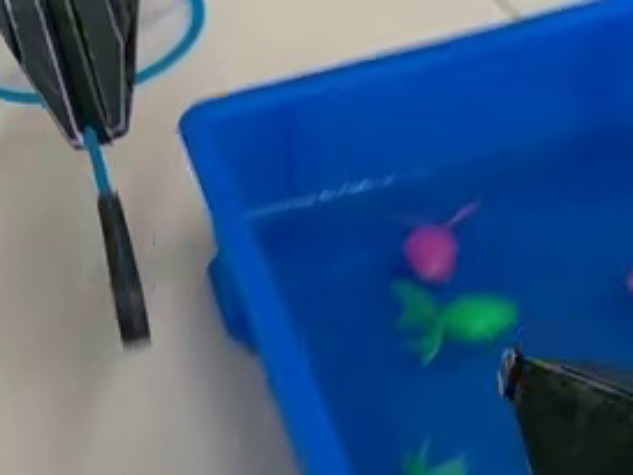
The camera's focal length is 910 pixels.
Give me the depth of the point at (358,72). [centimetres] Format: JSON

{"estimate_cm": 32.4}

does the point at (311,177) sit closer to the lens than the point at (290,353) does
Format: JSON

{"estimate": false}

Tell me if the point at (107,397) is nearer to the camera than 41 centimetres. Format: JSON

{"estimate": true}

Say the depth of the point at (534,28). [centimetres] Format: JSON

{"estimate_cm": 33.6}

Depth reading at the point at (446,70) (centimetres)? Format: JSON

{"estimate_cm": 33.3}

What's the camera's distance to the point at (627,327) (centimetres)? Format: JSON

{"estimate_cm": 32.7}

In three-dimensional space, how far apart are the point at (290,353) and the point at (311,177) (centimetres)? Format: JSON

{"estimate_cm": 11.9}

